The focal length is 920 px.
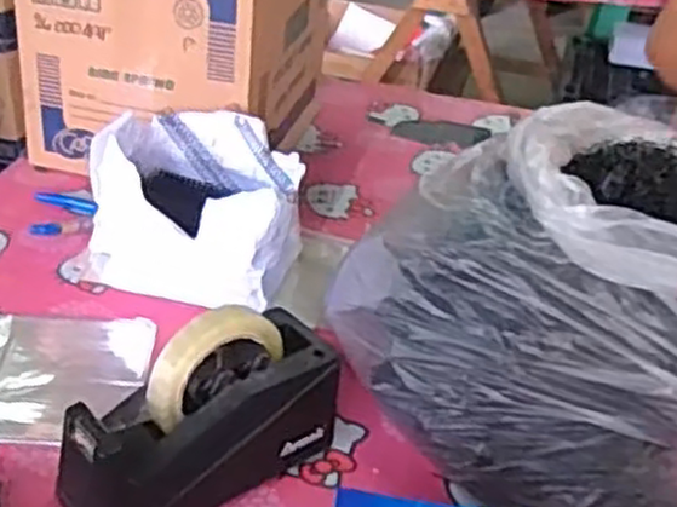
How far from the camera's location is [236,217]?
0.834 metres

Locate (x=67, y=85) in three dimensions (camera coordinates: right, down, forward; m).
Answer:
(-0.314, -0.195, 1.023)

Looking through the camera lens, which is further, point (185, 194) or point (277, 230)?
point (185, 194)

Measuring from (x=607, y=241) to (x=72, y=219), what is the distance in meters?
0.588

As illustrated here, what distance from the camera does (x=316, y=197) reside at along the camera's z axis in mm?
1074

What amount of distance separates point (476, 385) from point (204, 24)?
1.594ft

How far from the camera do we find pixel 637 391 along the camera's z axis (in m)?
0.670

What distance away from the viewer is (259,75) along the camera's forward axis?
979mm

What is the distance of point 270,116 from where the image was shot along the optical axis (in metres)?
1.083

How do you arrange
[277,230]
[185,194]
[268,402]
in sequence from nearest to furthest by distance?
[268,402] → [277,230] → [185,194]

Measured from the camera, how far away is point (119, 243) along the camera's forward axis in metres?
0.928

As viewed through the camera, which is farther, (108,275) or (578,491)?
(108,275)

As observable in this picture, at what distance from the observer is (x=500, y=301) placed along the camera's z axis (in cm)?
67.4

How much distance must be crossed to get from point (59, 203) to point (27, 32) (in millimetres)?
199

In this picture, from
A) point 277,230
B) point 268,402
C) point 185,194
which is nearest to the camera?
point 268,402

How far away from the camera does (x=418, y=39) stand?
281.3 cm

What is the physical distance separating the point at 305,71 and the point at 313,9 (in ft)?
0.268

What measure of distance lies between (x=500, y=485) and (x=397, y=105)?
2.399 ft

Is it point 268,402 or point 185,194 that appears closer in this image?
point 268,402

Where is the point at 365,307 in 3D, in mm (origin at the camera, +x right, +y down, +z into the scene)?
(17, 41, 730)

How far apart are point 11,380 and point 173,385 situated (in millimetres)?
212

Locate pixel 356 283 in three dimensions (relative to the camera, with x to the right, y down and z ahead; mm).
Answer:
(11, 23, 752)

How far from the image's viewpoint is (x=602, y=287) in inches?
26.32
